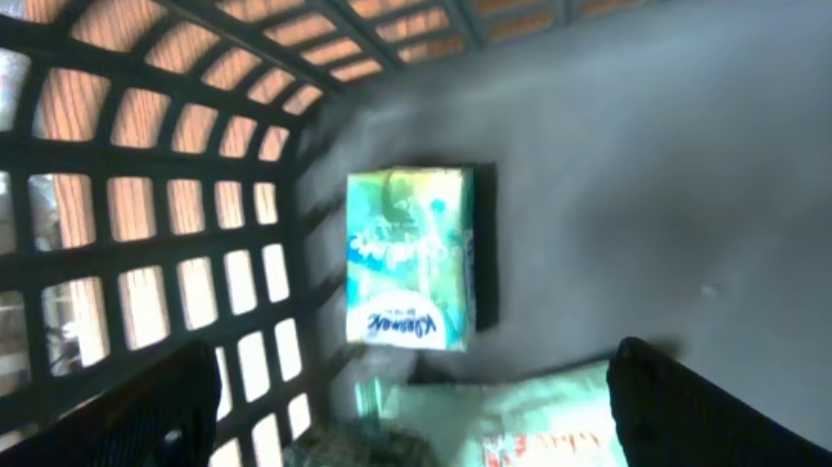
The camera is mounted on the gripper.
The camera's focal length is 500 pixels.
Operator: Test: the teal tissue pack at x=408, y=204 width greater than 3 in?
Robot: no
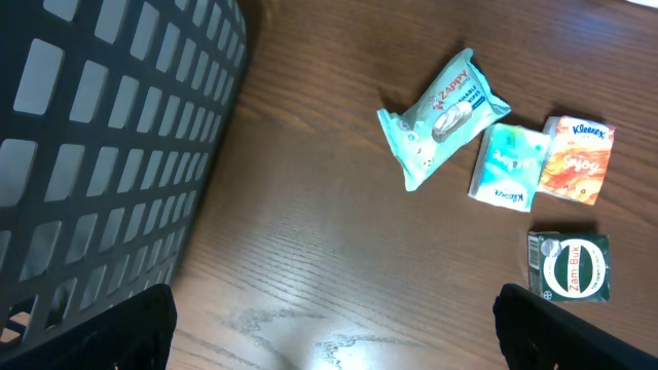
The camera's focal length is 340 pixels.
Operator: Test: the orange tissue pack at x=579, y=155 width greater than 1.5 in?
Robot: yes
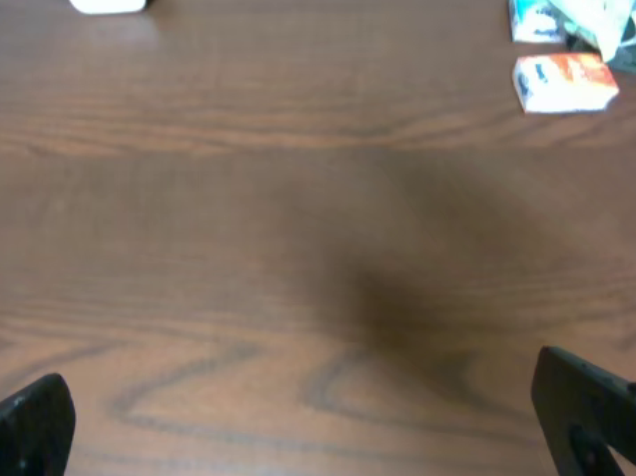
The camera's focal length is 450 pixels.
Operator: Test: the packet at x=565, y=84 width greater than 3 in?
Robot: no
